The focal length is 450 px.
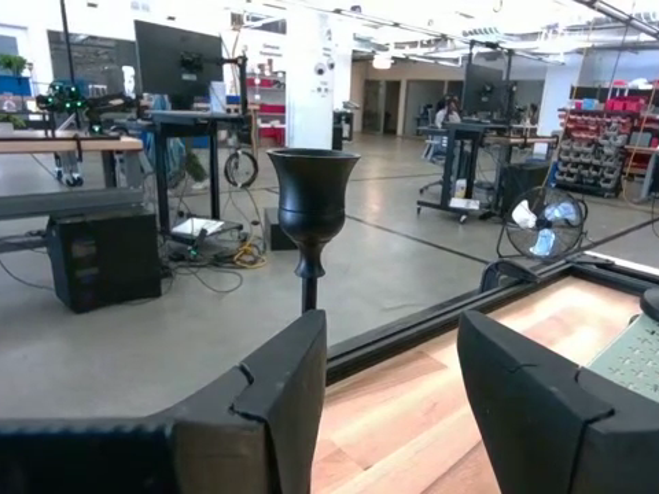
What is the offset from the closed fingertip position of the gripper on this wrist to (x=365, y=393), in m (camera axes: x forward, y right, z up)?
(0.248, 0.014, -0.098)

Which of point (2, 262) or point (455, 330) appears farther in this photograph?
point (2, 262)

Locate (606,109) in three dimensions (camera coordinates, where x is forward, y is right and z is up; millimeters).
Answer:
(4272, 2763, 1378)

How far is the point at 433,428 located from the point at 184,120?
2.496m

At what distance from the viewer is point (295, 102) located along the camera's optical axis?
4248 millimetres

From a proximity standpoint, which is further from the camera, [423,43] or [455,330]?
[423,43]

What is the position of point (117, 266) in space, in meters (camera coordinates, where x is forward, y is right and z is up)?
(2.373, -1.102, -0.105)

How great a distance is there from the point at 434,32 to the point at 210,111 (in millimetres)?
2921

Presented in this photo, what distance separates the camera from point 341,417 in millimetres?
331

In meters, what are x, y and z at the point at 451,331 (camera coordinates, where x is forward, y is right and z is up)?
(0.433, 0.121, -0.084)

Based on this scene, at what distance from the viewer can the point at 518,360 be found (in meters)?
0.075

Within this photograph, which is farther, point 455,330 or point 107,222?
point 107,222

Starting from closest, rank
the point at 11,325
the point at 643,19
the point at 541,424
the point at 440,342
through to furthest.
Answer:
the point at 541,424 → the point at 440,342 → the point at 11,325 → the point at 643,19

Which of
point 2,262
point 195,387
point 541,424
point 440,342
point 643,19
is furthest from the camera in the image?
point 643,19

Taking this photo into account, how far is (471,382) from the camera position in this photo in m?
0.095

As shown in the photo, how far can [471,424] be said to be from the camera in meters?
0.316

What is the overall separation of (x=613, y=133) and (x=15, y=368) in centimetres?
502.6

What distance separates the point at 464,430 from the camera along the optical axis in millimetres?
312

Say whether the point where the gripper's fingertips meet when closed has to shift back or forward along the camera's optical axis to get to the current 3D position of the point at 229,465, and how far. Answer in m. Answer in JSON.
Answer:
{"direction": "back", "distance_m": 0.062}

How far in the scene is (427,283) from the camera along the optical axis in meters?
2.431

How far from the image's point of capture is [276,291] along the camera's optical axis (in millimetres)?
2426

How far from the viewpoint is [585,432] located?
0.056 meters

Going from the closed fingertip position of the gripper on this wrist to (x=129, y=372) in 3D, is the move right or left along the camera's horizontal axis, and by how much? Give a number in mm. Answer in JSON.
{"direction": "left", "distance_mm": 815}

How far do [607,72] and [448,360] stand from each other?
5.195m

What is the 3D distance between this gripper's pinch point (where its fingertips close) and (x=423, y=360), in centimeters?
30.2

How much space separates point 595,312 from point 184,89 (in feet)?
8.155

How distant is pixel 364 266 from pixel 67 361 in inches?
61.22
